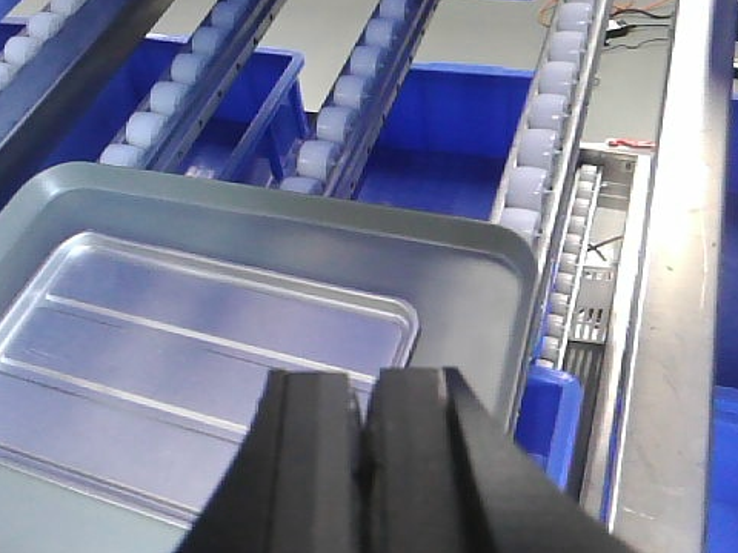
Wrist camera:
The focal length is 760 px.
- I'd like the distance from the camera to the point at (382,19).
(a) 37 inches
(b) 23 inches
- (b)
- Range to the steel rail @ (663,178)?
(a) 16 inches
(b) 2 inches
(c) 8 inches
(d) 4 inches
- (a)
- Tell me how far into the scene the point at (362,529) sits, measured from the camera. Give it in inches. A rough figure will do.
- 3 inches.
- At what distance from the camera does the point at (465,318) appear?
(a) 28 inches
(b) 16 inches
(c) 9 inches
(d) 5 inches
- (b)
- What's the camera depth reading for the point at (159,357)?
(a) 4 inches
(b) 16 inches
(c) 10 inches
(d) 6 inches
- (b)
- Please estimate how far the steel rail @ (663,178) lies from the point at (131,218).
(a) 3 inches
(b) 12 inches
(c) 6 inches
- (b)
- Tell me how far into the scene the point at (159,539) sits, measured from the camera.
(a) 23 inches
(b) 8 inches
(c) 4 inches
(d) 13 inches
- (d)
